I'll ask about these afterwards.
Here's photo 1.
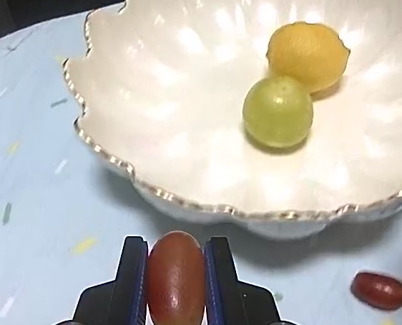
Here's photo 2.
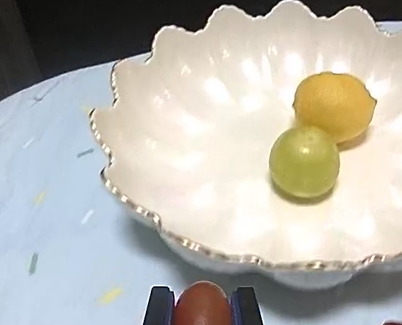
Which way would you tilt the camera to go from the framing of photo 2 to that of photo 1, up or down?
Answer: Down
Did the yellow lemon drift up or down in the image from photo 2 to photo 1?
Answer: Up
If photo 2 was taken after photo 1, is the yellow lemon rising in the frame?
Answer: No
